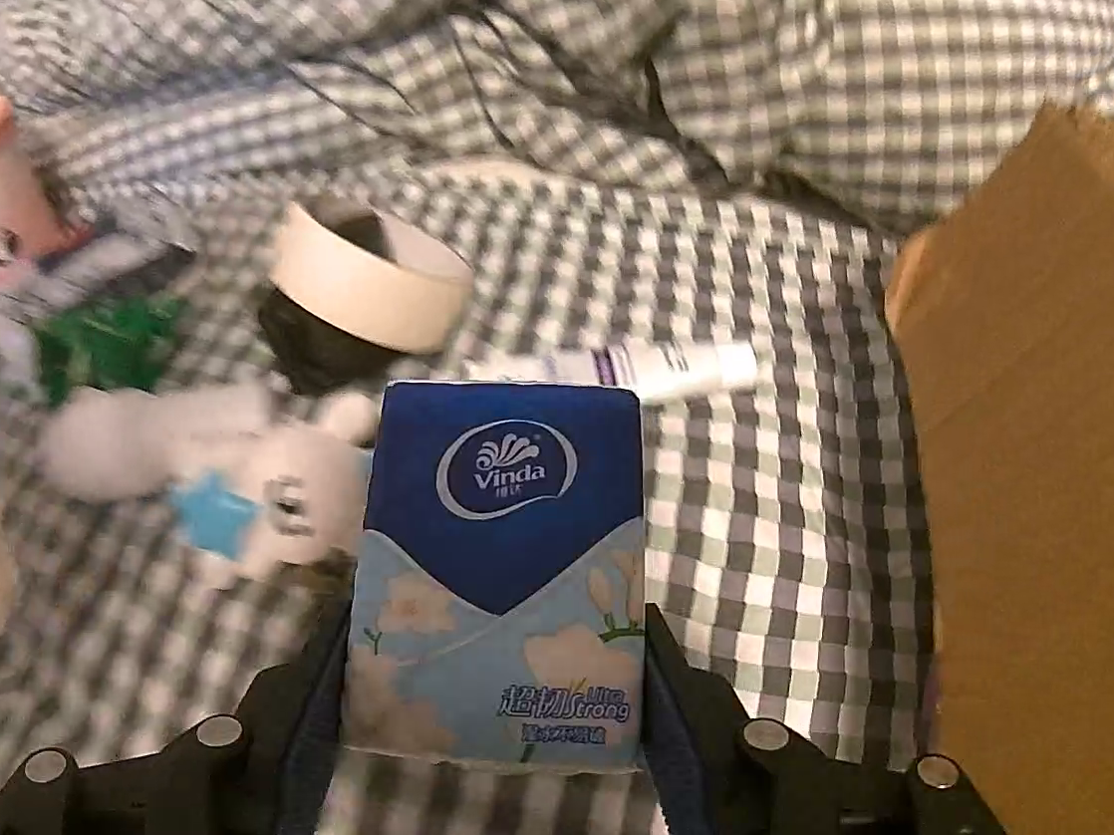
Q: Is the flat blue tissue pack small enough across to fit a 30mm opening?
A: no
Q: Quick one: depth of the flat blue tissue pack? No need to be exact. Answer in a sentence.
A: From where the picture was taken, the flat blue tissue pack is about 104mm away.
